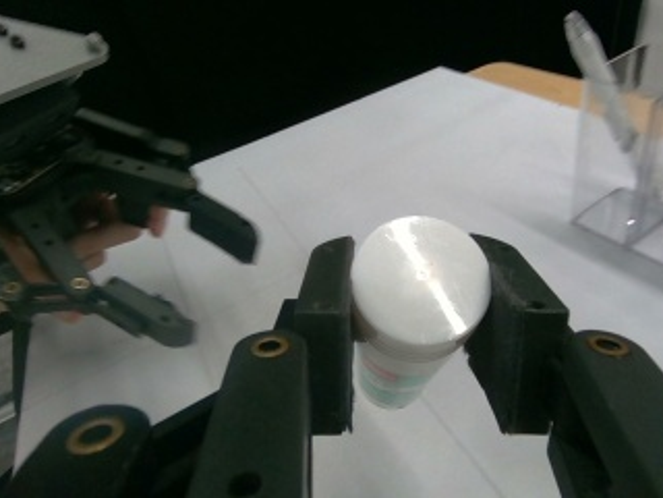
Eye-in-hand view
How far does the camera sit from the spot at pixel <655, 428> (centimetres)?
5.0 centimetres
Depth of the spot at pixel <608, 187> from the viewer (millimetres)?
251 millimetres
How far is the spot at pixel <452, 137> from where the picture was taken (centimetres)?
42.4 centimetres
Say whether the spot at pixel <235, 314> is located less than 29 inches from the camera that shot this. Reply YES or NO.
YES
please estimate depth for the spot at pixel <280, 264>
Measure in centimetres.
33.4 centimetres
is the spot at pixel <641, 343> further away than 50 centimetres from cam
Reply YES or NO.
NO
